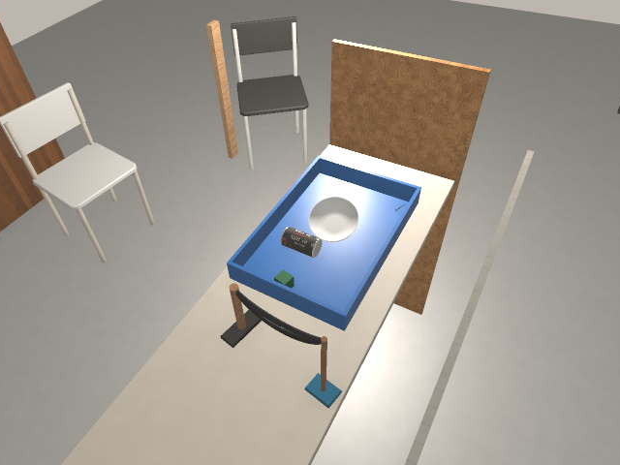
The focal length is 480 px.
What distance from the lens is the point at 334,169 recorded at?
1.79m

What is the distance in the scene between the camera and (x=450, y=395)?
2.17 meters

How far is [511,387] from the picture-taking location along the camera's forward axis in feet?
7.23

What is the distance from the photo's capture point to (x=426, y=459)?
198.5 cm

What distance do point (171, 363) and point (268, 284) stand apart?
35.0 cm

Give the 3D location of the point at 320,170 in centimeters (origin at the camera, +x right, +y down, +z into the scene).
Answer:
(3.9, -23.6, 183.5)

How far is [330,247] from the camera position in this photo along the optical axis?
157.7 centimetres

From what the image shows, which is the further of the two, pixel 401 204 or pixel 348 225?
pixel 401 204

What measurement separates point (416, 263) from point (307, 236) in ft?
2.88

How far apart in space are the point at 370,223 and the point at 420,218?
175mm

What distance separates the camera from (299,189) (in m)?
1.73

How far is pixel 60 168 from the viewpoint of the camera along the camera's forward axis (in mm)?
2612

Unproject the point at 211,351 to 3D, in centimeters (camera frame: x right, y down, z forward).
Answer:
(-27.5, 33.2, 131.7)

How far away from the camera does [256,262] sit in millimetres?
1536

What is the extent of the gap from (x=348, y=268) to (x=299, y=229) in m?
0.23

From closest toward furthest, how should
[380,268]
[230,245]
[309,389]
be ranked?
[309,389] → [380,268] → [230,245]

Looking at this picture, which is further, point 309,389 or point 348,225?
point 348,225
